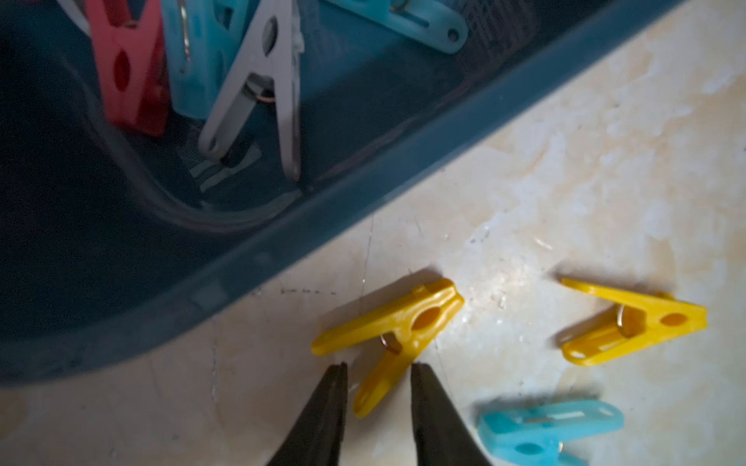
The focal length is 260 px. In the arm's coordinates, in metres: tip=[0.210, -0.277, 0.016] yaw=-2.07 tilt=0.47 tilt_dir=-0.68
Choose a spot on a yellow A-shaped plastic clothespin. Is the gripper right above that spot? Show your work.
Yellow A-shaped plastic clothespin: pixel (399, 323)
Where the gripper would land: (377, 378)
Offset right in the image ~ 0.007 m
Offset up in the image ~ 0.020 m
Image right, in the arm's axes = (cos(yaw), sin(yaw)) = (cos(-2.07), sin(-2.07)) = (-0.479, -0.878)
Image up, in the arm's axes = (-sin(yaw), cos(yaw)) = (0.878, -0.479)
Move = offset right * image right + offset up * image up = 0.007 * (-0.479, -0.878) + 0.020 * (0.878, -0.479) = (0.014, -0.016) m
Target = tip + move = (0.210, -0.277) + (0.014, -0.016) = (0.224, -0.293) m
Distance to move = sqrt(0.014**2 + (-0.016)**2) = 0.021 m
Lined up (within 0.02 m)? 0.021 >= 0.02, so no
